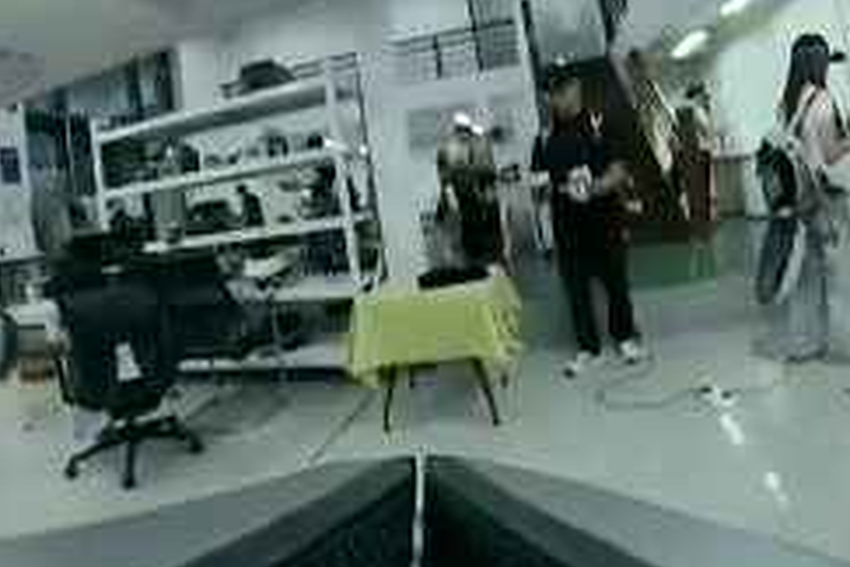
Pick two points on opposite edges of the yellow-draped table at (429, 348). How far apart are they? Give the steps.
Actual span ≈ 83.4 cm
Opposite edges: (347, 351), (518, 345)
Apparent span = √((518 − 347)² + (351 − 345)²) = 171 px
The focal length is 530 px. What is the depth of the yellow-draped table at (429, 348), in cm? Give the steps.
Distance from the camera = focal length × actual span / apparent span = 530 × 83.4 / 171 = 258.5 cm
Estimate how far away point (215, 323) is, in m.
2.82
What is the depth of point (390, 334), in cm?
251.8
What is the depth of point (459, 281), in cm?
274.3
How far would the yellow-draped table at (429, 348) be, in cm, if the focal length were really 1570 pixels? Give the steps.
Distance from the camera = focal length × actual span / apparent span = 1570 × 83.4 / 171 = 765.7 cm
